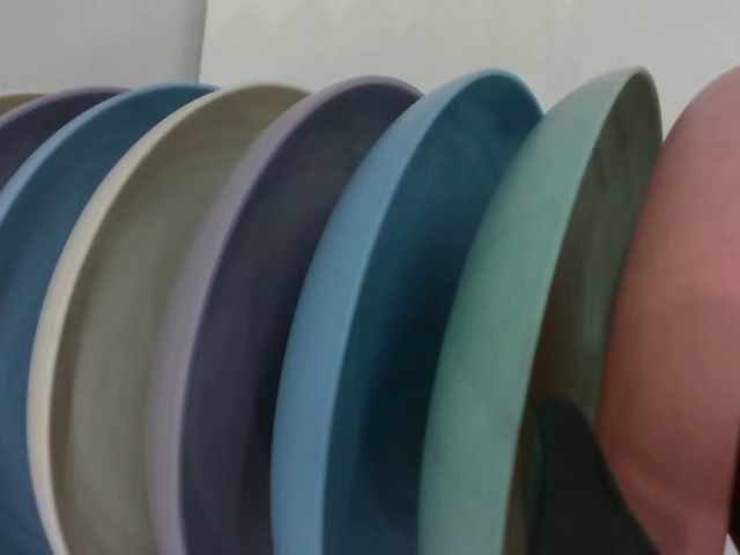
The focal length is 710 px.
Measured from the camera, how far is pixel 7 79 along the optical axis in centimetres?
35.0

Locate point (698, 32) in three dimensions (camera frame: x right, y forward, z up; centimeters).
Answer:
(14.0, 31.1, 11.0)

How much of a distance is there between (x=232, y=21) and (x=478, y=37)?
14.7 cm

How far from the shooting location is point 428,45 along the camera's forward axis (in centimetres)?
36.1

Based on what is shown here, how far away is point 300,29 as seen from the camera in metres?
0.390

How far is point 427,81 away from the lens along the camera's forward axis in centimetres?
35.9

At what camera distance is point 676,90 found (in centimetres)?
31.4

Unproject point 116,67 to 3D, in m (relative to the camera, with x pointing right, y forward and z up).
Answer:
(-0.146, 0.399, 0.122)

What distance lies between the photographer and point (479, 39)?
34.9 centimetres

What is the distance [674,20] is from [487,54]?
8.4cm

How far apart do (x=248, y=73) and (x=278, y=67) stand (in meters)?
0.019

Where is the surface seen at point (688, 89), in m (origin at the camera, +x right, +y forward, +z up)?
(0.136, 0.312, 0.086)

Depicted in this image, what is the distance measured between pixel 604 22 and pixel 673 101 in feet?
0.161

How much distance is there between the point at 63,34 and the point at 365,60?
15.8 cm

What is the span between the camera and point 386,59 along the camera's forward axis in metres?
0.369

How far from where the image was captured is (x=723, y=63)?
307mm

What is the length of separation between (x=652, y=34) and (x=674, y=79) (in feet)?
0.077

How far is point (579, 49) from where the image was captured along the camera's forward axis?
1.084 ft
